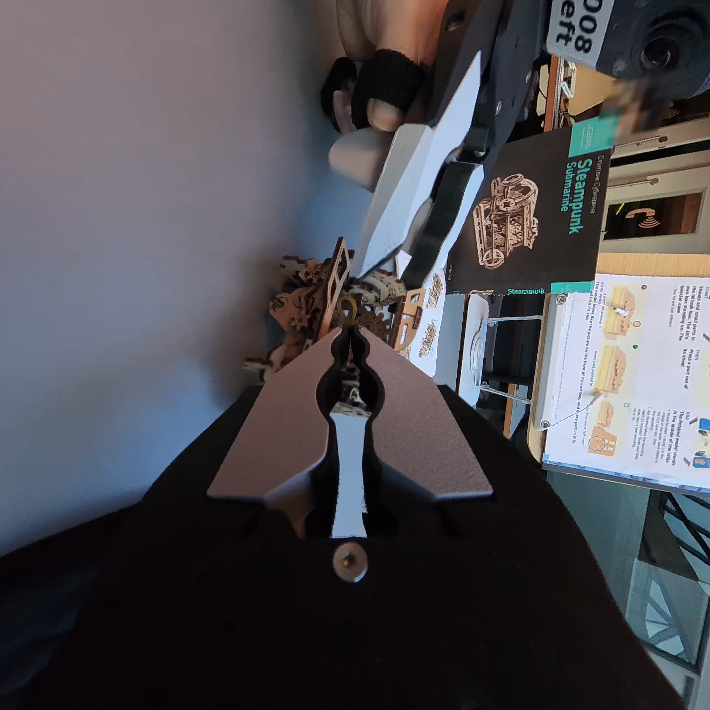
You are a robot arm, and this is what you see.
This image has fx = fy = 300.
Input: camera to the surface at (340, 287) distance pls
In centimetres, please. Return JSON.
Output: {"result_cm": 14.8}
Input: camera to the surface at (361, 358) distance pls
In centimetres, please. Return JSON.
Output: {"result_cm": 11.7}
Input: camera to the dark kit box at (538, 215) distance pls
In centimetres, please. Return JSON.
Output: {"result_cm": 36.5}
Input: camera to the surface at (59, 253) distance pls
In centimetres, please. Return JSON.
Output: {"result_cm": 10.8}
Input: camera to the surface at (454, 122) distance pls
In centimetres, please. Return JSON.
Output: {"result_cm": 13.0}
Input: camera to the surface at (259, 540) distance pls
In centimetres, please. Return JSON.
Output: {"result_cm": 5.5}
